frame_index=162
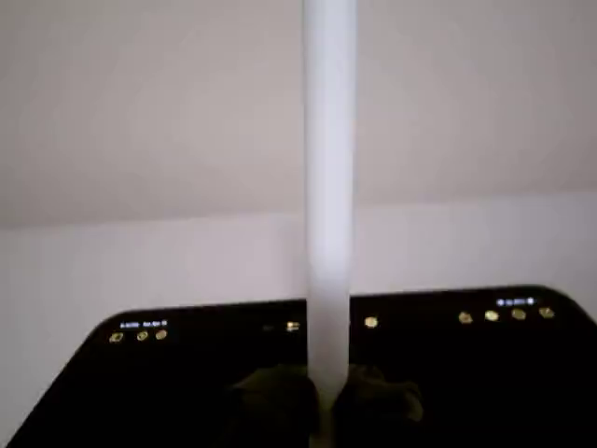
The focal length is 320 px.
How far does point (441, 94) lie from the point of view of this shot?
23.4 cm
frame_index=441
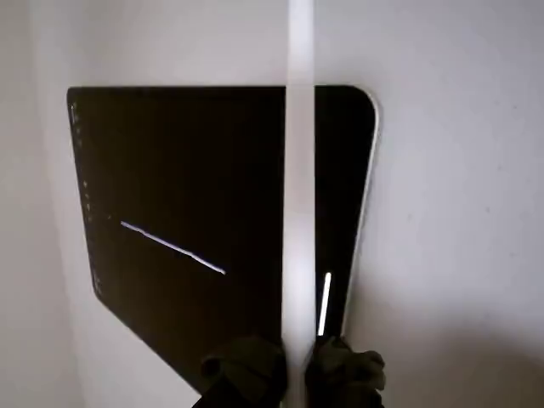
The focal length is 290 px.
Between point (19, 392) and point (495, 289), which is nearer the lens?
Point (495, 289)
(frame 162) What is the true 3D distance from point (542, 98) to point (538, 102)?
0.4 cm
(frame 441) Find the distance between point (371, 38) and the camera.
10.3 cm
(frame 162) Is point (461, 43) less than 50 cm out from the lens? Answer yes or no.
Yes
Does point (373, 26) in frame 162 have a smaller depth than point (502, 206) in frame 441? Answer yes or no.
No
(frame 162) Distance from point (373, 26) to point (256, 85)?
8.9 cm
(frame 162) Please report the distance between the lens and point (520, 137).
24.0 cm
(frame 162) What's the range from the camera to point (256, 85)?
24.1 cm
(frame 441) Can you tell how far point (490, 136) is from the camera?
8.8 cm
